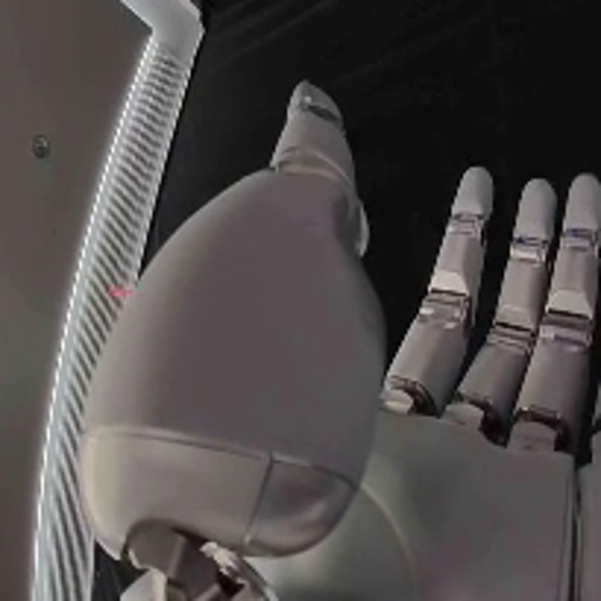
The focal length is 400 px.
Please verify whether the lens is less than 1.9 meters from the spot at column 359, row 74.
=> yes
For this photo, is the spot at column 86, row 329 or the spot at column 10, row 236 closer to the camera?
=> the spot at column 10, row 236
Which is nearer to the camera, would you say: the spot at column 306, row 33 or the spot at column 247, row 13?
=> the spot at column 306, row 33
Straight-line distance, the spot at column 86, row 329 to the spot at column 247, row 13 in m? A rough figure will do.
=> 1.04 meters
Any idea how far the spot at column 306, row 33 is from the spot at column 80, row 83 in m? A rough figure will do.
=> 0.82 meters
Please verify whether the lens is less than 0.7 meters from the spot at column 277, row 65.
=> no
